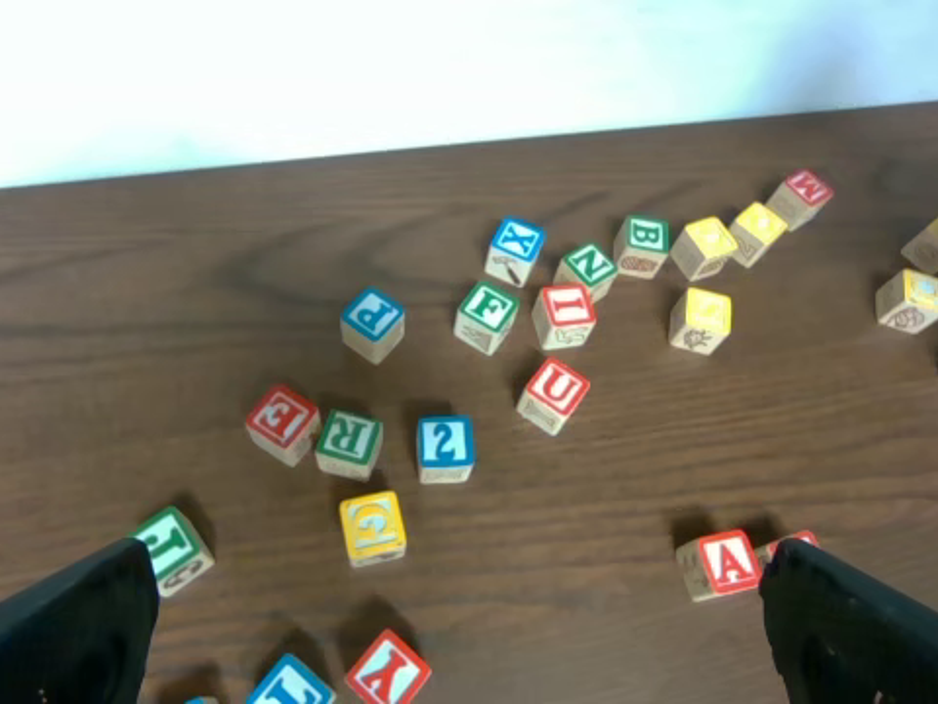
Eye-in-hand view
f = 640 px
**Question:** Viewing this photo on a small screen that starts at the top and scrolls down, which of the red-edged block @ [282, 421] or the yellow block @ [374, 527] comes into view last?
(A) the red-edged block
(B) the yellow block
**Answer:** (B)

**Question:** If this photo were mirrored horizontally, on which side of the gripper would the yellow block @ [374, 527] appear, right or left?
(A) right
(B) left
**Answer:** (A)

**Question:** Is there more horizontal room between the red-edged block @ [282, 421] and the right edge of the photo than between it and the left edge?
(A) yes
(B) no
**Answer:** (A)

